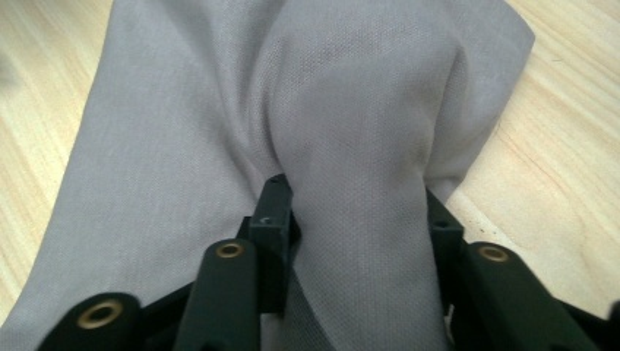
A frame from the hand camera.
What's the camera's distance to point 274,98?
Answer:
8.8 cm
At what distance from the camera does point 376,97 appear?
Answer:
7.6 cm
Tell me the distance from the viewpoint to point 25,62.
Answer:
15.4 cm
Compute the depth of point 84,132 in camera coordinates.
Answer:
12.9 cm
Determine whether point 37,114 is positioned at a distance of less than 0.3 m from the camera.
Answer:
Yes
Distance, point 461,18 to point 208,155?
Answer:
10.7 cm
